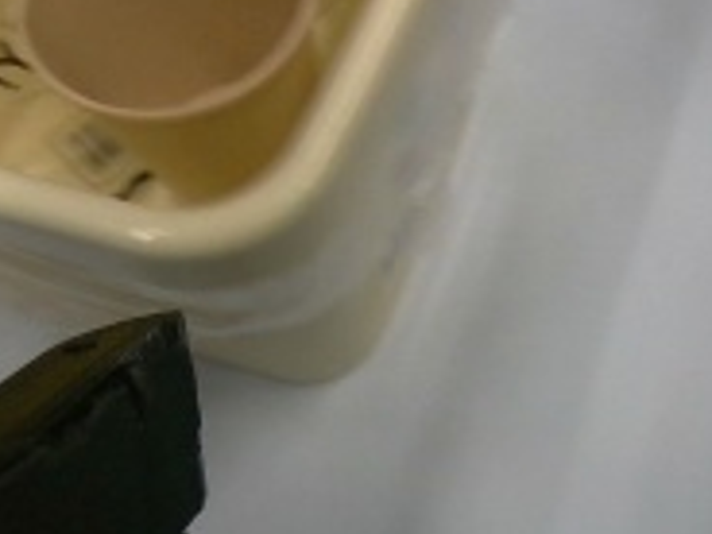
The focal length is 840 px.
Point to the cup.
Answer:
(168, 1)

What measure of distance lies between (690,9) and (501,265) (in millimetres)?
130

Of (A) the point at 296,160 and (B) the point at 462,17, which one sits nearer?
(A) the point at 296,160

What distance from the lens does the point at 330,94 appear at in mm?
151

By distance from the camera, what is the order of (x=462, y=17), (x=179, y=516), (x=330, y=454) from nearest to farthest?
(x=179, y=516)
(x=462, y=17)
(x=330, y=454)

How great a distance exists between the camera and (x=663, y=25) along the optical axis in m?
0.313

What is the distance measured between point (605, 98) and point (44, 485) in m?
0.274

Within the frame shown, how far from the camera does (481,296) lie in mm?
287

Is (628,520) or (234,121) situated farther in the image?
(628,520)

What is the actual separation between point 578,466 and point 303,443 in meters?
0.090

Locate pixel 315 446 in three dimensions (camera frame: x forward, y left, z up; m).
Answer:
(0.278, 0.012, -0.058)

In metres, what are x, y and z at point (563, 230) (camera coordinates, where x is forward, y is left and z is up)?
(0.291, -0.073, 0.013)

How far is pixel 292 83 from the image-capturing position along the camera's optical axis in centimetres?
22.5

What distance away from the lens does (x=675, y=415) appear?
0.264m

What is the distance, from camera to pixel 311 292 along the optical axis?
0.591 feet

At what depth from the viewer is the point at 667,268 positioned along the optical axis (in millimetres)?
281

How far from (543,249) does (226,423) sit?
0.396ft

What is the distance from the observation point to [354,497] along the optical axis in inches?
10.65
